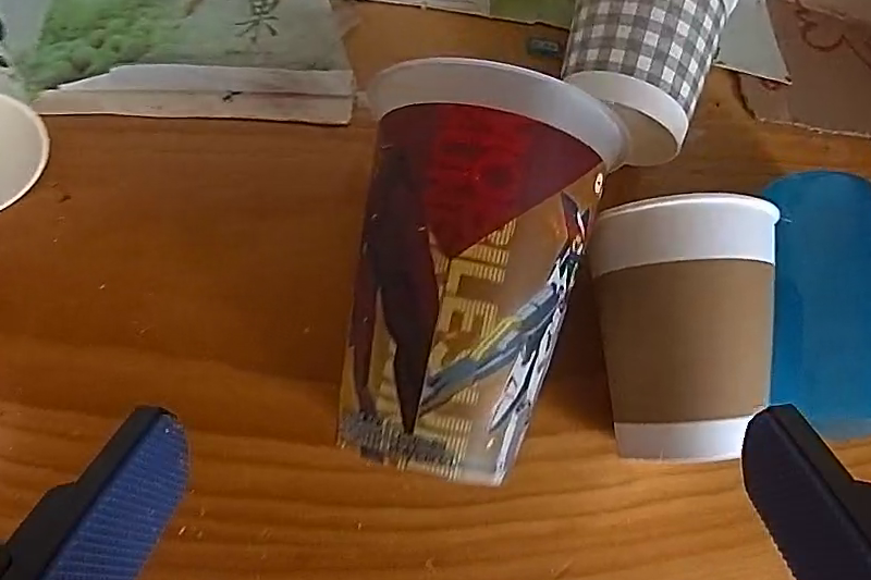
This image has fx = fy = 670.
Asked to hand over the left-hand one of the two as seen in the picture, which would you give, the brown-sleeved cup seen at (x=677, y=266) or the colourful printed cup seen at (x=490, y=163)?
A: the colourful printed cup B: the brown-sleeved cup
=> A
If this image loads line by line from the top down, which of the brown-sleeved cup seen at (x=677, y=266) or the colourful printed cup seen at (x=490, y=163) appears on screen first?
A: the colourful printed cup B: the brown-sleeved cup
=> A
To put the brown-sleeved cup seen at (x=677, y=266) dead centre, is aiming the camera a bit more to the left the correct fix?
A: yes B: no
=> B
